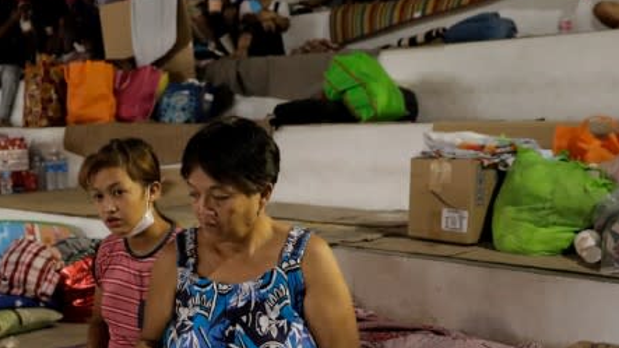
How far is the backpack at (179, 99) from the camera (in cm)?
544.9
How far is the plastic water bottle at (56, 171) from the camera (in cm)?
579.7
